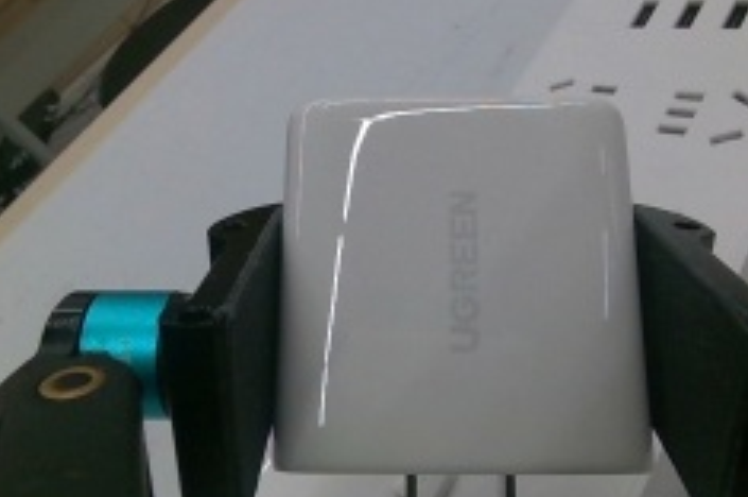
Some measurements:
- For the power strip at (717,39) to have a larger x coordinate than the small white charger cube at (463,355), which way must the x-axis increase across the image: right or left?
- right
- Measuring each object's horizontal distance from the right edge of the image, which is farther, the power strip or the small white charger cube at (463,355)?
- the small white charger cube
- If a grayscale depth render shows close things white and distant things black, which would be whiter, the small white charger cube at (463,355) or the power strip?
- the small white charger cube
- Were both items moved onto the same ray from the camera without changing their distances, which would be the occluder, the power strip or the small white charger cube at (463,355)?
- the small white charger cube
